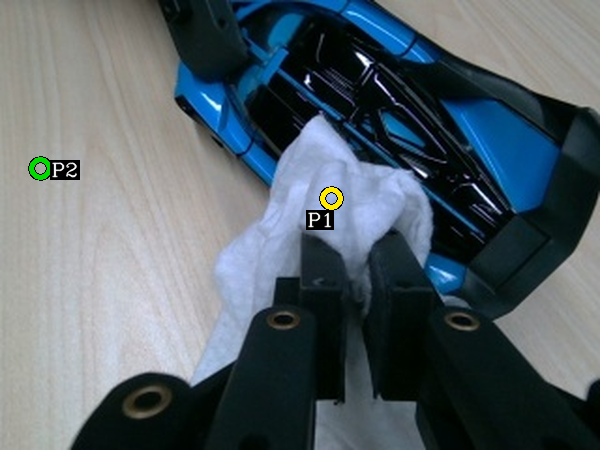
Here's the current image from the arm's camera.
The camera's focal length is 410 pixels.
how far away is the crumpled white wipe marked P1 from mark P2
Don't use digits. Thirteen centimetres.
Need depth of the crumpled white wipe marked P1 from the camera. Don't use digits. Nine centimetres.
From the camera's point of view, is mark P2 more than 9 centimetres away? Yes.
